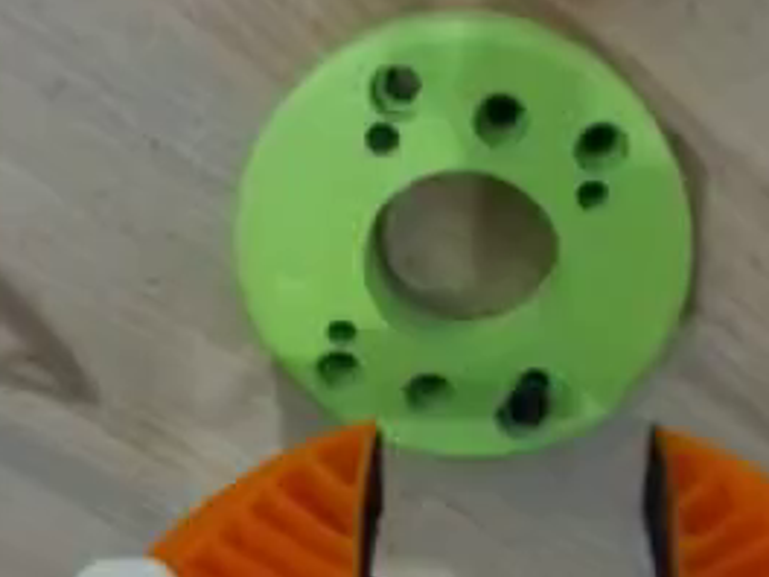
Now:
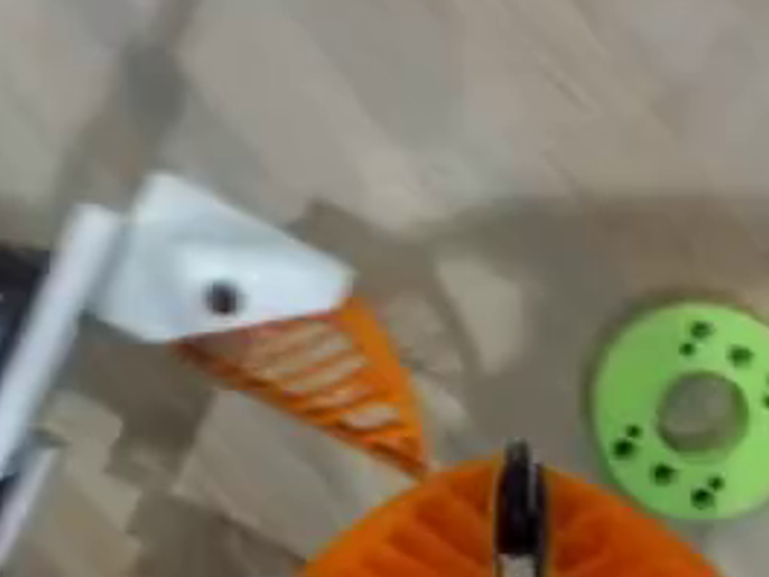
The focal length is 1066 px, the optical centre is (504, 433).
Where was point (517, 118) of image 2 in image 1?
out of view
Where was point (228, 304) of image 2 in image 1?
out of view
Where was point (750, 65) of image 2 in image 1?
out of view
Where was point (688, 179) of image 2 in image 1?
out of view
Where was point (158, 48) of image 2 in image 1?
out of view
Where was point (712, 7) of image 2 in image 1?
out of view
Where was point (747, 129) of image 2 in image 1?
out of view
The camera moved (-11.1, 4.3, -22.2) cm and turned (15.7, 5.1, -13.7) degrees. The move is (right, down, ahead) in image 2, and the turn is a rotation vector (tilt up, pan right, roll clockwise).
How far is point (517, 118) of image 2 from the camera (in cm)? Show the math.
Match in image 1: out of view, so can't triangulate
Depth ≈ 42.5 cm
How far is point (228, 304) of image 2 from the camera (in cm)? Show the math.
Match in image 1: out of view, so can't triangulate
Depth ≈ 27.1 cm
